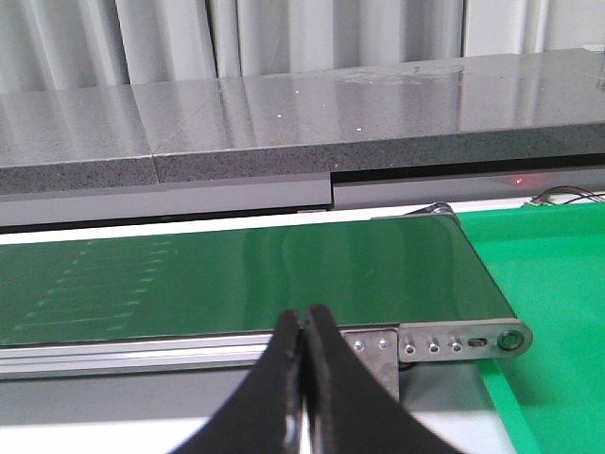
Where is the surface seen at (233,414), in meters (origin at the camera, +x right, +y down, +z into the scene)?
(-0.010, 0.030, 0.071)

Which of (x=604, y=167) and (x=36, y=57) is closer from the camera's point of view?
(x=604, y=167)

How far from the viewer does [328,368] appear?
0.275 feet

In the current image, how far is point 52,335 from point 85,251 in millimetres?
117

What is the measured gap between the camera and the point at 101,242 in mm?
433

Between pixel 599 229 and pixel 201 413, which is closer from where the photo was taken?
pixel 201 413

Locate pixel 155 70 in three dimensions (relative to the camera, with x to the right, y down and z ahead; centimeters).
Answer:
(-37.5, -37.8, 121.7)

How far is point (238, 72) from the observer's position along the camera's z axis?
3.889ft

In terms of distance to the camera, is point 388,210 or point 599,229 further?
point 388,210

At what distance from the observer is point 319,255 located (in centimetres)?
38.1

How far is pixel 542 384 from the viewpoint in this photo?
0.329 meters

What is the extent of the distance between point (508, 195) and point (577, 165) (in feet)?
0.291

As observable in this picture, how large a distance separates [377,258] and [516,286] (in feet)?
0.510

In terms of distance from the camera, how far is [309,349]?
91 millimetres

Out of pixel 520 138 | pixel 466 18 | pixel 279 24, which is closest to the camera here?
pixel 520 138

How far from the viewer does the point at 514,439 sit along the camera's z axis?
0.864 feet

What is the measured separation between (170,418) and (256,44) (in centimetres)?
100.6

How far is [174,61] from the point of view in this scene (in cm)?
117.9

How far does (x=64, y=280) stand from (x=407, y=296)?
270 mm

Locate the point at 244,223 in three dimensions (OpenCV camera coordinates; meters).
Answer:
(-0.072, 0.010, 0.608)

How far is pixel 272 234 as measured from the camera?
1.382 feet

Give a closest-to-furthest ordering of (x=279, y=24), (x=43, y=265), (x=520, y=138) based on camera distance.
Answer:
(x=43, y=265) < (x=520, y=138) < (x=279, y=24)
